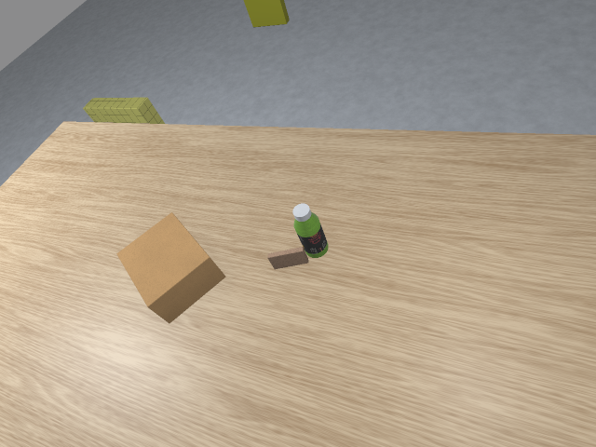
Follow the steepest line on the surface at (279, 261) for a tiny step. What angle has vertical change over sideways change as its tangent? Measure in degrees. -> 90
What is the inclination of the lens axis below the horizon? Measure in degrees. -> 50
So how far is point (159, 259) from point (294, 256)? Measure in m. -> 0.26
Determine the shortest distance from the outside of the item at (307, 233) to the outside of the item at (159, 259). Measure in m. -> 0.17
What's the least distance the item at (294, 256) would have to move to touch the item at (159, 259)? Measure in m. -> 0.10
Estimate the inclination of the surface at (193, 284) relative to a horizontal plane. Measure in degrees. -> 90
